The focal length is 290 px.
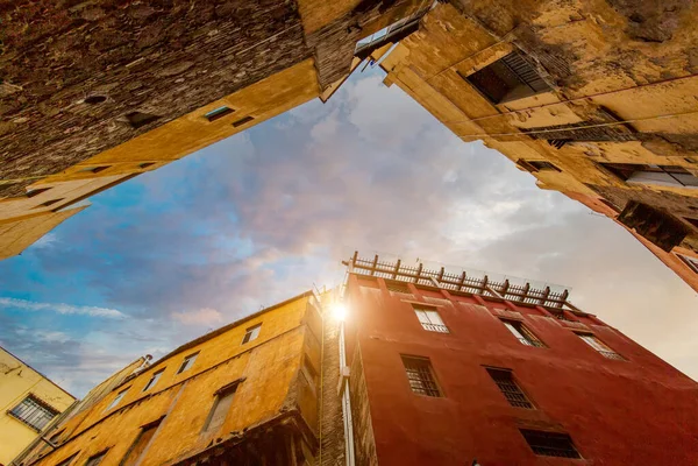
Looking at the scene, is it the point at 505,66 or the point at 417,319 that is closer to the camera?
the point at 505,66

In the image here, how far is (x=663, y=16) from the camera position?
11.5 ft

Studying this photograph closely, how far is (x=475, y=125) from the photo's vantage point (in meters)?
8.65

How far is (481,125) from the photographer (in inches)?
334

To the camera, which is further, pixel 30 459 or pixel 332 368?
pixel 30 459

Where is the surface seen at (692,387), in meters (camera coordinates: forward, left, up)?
(12.00, -14.35, -6.44)

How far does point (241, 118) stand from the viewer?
6.83m

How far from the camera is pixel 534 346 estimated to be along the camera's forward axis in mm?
12141

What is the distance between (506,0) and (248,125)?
6.05 meters

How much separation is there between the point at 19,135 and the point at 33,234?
853cm

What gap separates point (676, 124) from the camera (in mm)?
4648

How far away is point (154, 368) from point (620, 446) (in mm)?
20984

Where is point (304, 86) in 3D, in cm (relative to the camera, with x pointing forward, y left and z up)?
(639, 100, 325)

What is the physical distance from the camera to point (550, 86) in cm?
566

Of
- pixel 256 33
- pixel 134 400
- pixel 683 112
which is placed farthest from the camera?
pixel 134 400

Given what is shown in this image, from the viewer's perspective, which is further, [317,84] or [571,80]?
[317,84]

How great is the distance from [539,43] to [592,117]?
77.1 inches

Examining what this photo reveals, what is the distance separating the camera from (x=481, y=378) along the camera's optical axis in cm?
927

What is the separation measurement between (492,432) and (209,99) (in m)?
9.96

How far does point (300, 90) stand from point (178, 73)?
3.70 metres

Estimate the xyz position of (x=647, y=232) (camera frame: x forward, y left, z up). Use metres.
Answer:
(7.32, -7.60, 0.01)

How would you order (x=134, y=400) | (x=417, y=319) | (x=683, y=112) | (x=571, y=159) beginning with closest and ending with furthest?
(x=683, y=112), (x=571, y=159), (x=417, y=319), (x=134, y=400)

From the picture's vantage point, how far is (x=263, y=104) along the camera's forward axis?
6477 millimetres
